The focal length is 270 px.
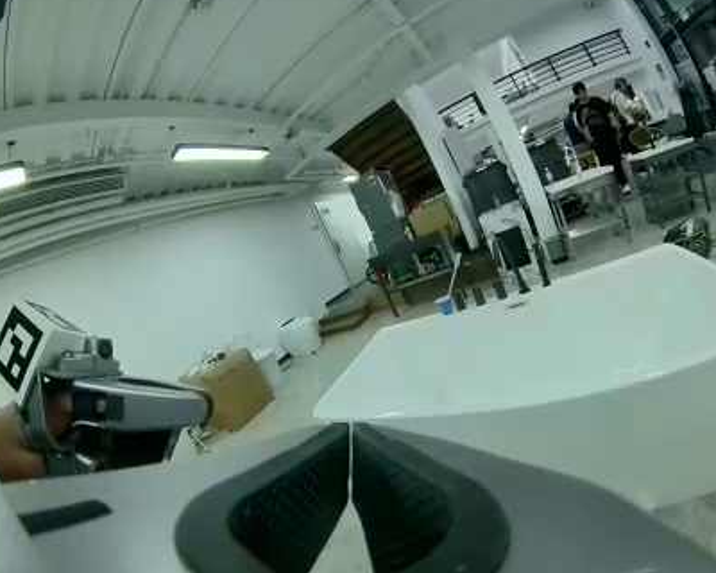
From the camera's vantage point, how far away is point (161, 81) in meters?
1.489

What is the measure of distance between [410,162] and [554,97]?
4.777 metres

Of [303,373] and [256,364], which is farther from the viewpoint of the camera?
[303,373]

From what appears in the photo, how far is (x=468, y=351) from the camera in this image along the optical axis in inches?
35.01

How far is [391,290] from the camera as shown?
3.480 m

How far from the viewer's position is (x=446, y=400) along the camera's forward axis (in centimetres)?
69.6

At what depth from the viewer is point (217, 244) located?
11.526 feet

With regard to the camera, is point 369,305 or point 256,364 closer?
point 256,364

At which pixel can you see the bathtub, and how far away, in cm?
(579, 350), 59.4 cm

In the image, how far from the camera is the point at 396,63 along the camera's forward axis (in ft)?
8.621

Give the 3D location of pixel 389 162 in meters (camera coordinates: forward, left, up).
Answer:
(4.067, -0.501, 1.974)

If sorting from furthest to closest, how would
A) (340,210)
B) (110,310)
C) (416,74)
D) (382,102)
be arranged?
1. (340,210)
2. (382,102)
3. (416,74)
4. (110,310)

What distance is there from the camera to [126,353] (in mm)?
2292

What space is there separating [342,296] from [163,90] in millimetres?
4207

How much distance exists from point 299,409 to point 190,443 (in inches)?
41.64

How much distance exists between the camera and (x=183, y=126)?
2098mm

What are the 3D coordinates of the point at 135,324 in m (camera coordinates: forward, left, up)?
(2.443, 2.441, -0.416)

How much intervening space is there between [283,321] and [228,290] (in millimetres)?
983
